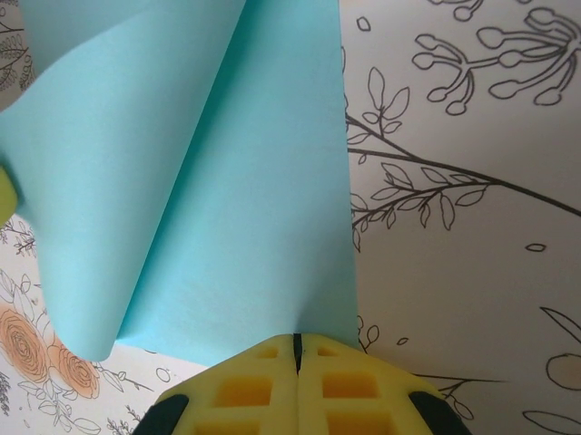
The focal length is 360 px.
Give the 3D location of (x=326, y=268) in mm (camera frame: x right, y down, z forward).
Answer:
(8, 12, 85)

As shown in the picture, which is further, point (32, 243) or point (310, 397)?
point (32, 243)

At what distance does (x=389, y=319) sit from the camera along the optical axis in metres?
0.081

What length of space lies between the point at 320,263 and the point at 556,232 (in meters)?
0.047

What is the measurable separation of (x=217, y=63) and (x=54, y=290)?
0.087m

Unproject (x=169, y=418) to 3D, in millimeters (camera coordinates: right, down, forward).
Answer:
(-20, 32, 56)

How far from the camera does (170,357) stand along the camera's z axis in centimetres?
12.0

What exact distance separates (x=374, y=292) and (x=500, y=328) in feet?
0.085

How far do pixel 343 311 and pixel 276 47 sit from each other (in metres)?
0.063

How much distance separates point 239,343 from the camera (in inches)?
4.06

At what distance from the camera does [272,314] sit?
0.096 metres

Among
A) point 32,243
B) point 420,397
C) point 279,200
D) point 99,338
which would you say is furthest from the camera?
point 32,243

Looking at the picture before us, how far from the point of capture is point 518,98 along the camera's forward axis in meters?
0.060

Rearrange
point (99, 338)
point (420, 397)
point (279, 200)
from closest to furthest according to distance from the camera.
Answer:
point (420, 397)
point (279, 200)
point (99, 338)

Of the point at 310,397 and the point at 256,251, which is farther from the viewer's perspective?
the point at 256,251

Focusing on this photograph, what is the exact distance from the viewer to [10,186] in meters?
0.090

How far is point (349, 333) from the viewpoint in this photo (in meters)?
0.087

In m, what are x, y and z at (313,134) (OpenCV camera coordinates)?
(0.005, -0.018, 0.078)

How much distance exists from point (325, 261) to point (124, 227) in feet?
0.182

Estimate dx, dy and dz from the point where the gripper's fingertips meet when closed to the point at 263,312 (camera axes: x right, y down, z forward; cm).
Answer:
(-0.9, -1.0, 0.3)

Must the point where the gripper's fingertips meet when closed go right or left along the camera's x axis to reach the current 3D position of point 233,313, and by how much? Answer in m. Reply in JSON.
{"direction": "left", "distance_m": 0.018}

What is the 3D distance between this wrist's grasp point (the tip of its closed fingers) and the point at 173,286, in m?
0.044

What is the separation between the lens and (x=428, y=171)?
7.0cm

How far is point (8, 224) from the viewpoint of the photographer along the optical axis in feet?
0.482

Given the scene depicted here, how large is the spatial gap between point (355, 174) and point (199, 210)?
0.045 metres

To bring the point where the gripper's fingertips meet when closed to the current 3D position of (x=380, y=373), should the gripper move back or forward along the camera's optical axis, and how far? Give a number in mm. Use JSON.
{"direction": "back", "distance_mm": 24}
